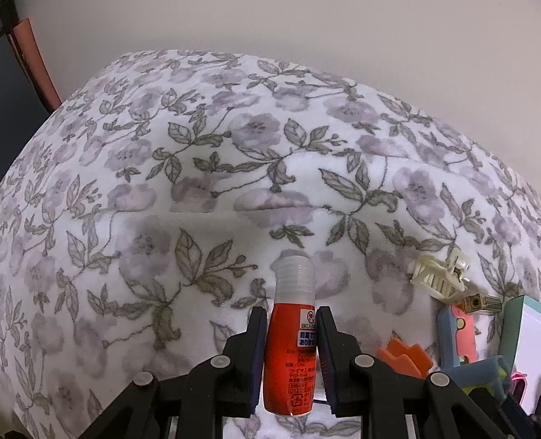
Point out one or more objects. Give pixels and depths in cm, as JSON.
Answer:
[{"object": "orange bottle", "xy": [289, 361], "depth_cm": 9.3}, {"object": "floral blanket", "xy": [165, 213], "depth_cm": 24.0}]

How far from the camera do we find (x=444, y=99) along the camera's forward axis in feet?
0.998

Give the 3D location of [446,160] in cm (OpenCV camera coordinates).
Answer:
(24.1, -9.0, 28.4)

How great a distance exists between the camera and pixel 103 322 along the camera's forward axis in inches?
7.53

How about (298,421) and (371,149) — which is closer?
(298,421)

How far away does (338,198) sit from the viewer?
25.0 centimetres

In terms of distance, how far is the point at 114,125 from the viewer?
32.4cm

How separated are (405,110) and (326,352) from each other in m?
0.381

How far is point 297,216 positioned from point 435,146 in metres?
0.241

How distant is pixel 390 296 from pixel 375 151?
0.578 feet

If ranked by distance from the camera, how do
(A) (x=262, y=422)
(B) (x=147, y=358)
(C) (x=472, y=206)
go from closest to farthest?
(A) (x=262, y=422)
(B) (x=147, y=358)
(C) (x=472, y=206)

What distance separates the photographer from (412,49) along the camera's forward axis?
0.905ft

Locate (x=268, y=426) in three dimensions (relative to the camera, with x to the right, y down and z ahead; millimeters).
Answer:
(-5, 165, 153)

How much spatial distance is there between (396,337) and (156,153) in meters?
0.330

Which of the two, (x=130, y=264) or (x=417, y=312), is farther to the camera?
(x=130, y=264)

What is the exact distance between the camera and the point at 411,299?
202 millimetres

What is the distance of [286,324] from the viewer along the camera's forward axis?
0.102 meters

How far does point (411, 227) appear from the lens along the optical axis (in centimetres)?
23.5
